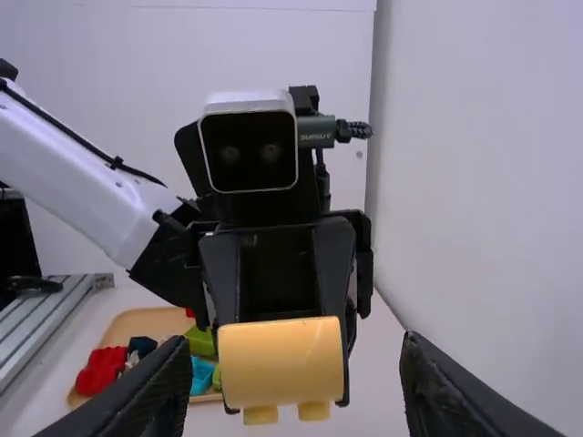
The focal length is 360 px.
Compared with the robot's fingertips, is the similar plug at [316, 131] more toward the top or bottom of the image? The similar plug at [316, 131] is nearer the top of the image than the robot's fingertips.
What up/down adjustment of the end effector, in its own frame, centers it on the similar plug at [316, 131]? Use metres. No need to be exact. Go 0.04 metres up.
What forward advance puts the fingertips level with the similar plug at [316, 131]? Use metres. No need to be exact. Roughly 0.10 metres ahead of the tips.
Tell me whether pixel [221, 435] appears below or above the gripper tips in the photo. In the photo, pixel [221, 435] is below the gripper tips.
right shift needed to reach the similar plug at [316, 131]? yep
